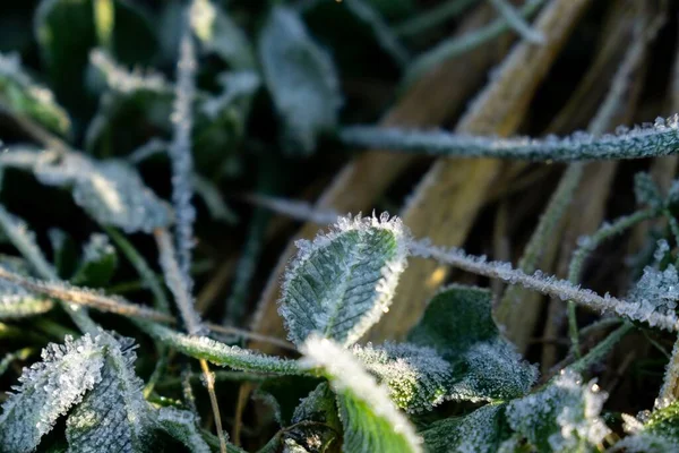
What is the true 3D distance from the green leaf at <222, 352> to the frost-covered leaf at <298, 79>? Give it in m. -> 0.070
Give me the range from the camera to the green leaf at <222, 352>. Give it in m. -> 0.123
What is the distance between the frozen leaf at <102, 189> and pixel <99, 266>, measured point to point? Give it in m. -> 0.016
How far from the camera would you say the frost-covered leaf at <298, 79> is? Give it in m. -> 0.181
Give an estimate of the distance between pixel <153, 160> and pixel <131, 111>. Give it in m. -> 0.009
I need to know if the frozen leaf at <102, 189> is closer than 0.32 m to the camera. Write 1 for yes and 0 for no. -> 1
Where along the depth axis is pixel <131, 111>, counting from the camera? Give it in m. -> 0.173
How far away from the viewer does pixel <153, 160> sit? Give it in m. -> 0.170
